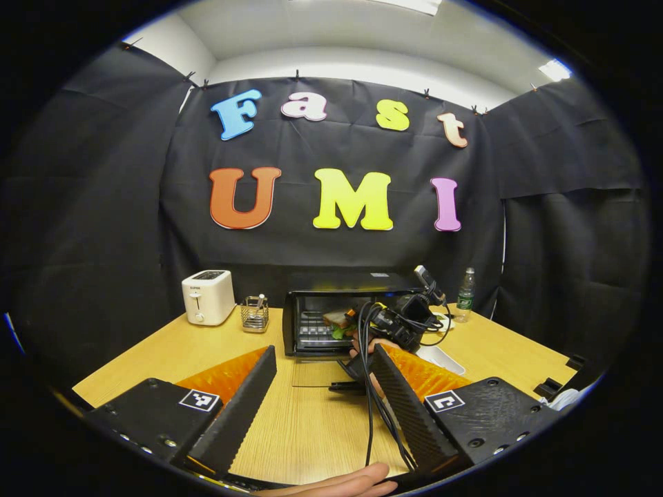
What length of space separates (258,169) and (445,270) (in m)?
1.03

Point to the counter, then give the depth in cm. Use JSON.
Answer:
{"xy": [179, 345], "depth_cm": 41.9}

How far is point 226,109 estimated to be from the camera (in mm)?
792

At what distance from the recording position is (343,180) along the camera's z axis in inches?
36.33

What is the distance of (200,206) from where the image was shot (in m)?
0.81

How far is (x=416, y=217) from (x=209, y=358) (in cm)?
99.9

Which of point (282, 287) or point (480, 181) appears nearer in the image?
point (282, 287)

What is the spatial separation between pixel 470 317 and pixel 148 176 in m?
1.47

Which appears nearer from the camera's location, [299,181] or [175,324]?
[175,324]

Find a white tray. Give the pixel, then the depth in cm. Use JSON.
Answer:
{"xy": [442, 359], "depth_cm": 38.7}

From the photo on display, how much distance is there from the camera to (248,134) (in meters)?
0.83

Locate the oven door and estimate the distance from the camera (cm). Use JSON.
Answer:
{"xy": [320, 372], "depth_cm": 40.3}

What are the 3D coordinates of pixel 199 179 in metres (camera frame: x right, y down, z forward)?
(-0.577, -0.351, 0.801)

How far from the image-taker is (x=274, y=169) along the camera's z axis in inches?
33.89

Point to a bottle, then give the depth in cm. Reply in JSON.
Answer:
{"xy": [465, 295], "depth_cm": 64.2}

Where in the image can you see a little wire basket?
(254, 314)

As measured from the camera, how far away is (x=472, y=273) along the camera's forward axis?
0.65 m

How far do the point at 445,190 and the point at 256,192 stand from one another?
0.90 m

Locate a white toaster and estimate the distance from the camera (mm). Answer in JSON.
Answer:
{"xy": [208, 296], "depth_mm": 549}

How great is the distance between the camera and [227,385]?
3.28 inches

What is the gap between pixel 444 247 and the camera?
98.7cm

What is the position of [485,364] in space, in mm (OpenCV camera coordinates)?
(377, 315, 363)
